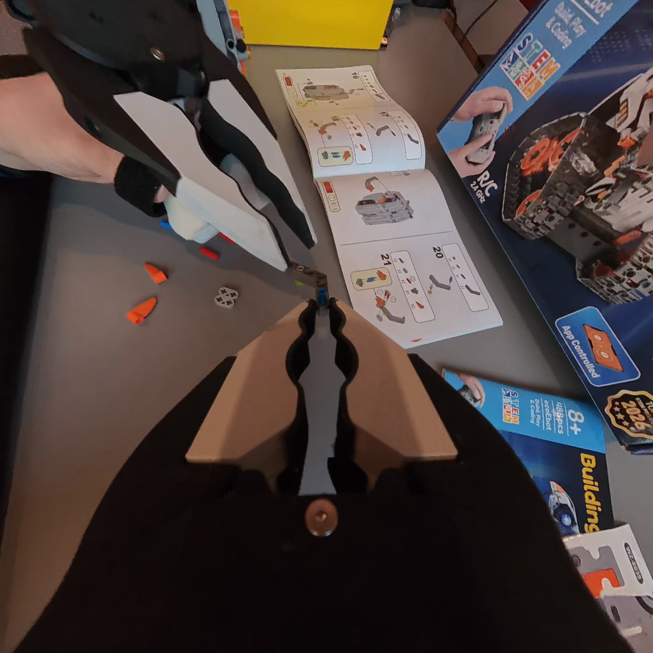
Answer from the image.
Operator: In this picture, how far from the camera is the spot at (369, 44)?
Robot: 36.7cm.
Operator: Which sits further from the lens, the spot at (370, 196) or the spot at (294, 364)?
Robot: The spot at (370, 196).
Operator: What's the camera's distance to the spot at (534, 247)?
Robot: 22.1cm.
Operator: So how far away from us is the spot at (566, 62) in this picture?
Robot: 19.8cm.
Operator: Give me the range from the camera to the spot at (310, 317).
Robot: 12.7cm.
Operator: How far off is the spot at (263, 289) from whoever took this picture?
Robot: 22.6cm.
